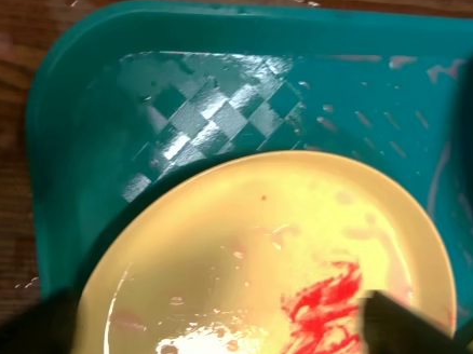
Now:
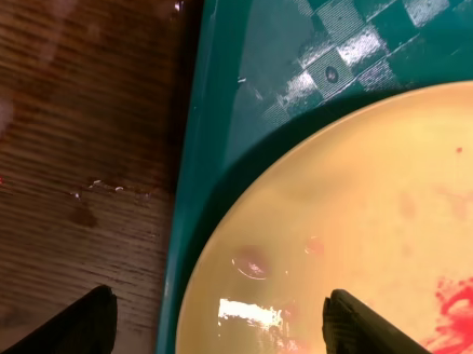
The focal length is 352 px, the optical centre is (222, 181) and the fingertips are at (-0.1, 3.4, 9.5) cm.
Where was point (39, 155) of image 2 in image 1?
out of view
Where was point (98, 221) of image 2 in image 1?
out of view
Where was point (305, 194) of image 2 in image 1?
[155, 258]
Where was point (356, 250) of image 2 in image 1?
[211, 291]
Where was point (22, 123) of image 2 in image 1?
out of view
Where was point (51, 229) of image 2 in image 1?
out of view
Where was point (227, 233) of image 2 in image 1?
[97, 305]
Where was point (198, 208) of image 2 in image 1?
[64, 287]
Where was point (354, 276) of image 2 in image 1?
[216, 311]
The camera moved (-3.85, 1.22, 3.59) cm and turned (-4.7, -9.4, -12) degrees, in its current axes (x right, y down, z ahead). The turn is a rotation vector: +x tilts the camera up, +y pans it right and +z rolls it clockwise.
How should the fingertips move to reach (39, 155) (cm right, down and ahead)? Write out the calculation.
In image 1: out of view, so can't triangulate
Estimated depth ≈ 12.4 cm
Right of the camera = (x - centre x) · depth / focal length = (39 - 222) · 12.4 / 352 = -6.4 cm
Down from the camera = (y - centre y) · depth / focal length = (155 - 181) · 12.4 / 352 = -0.9 cm
Offset = (right, down, depth) - fingertips = (-6.4, -0.9, 12.4) - (-0.1, 3.4, 9.5) = (-6.3, -4.3, 2.9) cm
Would the fingertips close on that exact spot? no
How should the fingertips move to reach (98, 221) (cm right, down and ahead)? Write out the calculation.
In image 1: out of view, so can't triangulate
Estimated depth ≈ 13.1 cm
Right of the camera = (x - centre x) · depth / focal length = (98 - 222) · 13.1 / 352 = -4.6 cm
Down from the camera = (y - centre y) · depth / focal length = (221 - 181) · 13.1 / 352 = 1.5 cm
Offset = (right, down, depth) - fingertips = (-4.6, 1.5, 13.1) - (-0.1, 3.4, 9.5) = (-4.5, -1.9, 3.6) cm
Would the fingertips close on that exact spot? no
